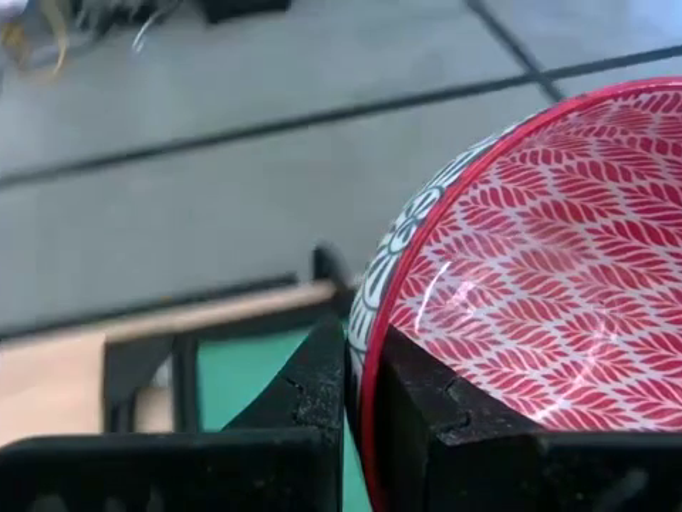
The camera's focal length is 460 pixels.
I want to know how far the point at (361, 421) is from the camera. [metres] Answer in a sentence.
The depth at the point at (361, 421) is 0.08 m.

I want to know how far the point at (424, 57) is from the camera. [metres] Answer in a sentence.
The depth at the point at (424, 57) is 2.15 m.

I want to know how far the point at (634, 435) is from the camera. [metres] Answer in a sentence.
The depth at the point at (634, 435) is 0.04 m.

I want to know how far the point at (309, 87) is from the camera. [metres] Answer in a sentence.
The depth at the point at (309, 87) is 1.99 m.

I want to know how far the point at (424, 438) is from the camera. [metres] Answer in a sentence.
The depth at the point at (424, 438) is 0.06 m.

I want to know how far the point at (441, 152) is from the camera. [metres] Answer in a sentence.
The depth at the point at (441, 152) is 1.72 m.

